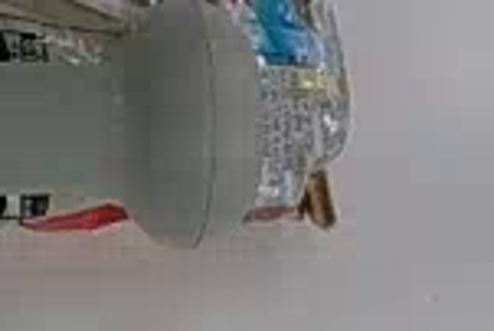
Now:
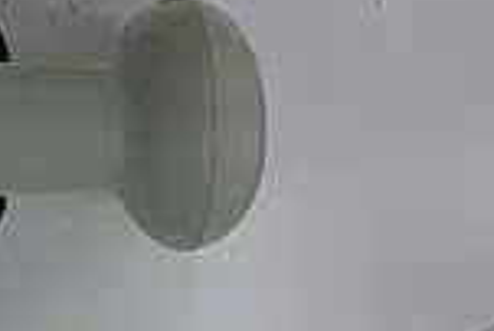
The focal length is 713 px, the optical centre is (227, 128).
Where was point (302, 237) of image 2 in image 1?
out of view
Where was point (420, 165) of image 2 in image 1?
out of view
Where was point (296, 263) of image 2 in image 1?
out of view
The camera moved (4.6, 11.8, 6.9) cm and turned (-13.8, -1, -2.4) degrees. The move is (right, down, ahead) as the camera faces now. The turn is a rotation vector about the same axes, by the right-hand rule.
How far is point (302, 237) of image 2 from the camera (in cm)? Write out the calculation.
In image 1: out of view, so can't triangulate
Estimated depth ~ 30.8 cm
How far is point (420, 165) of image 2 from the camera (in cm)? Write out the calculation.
In image 1: out of view, so can't triangulate
Estimated depth ~ 36.5 cm
